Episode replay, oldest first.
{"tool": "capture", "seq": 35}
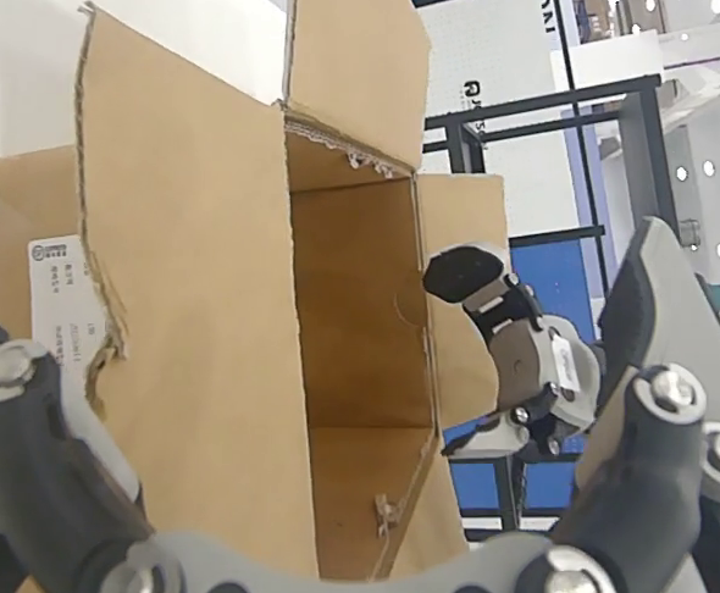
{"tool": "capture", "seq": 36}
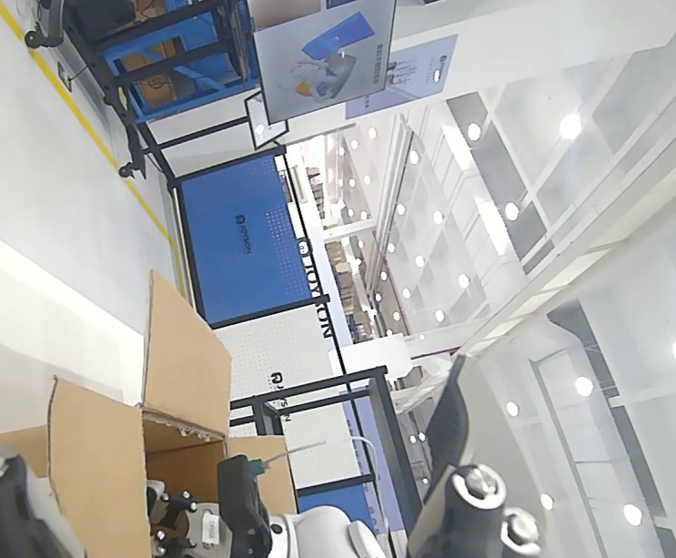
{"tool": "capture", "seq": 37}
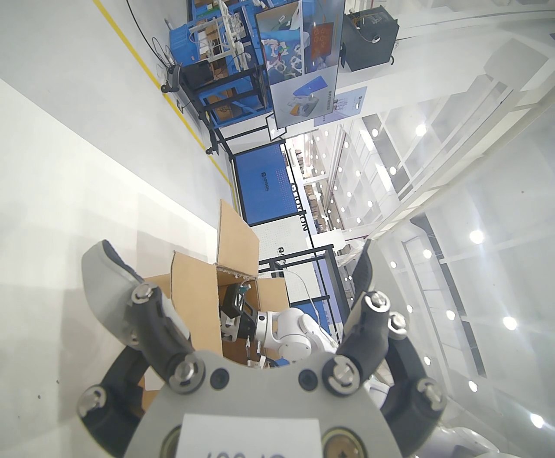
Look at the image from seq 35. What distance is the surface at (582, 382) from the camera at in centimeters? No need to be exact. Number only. 40
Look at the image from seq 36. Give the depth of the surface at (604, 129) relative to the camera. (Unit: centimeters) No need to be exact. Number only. 492
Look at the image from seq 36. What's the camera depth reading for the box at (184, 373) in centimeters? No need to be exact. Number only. 40
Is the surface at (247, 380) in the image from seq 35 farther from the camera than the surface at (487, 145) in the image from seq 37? No.
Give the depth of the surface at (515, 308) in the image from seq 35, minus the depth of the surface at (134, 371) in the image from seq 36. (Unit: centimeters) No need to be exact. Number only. -27
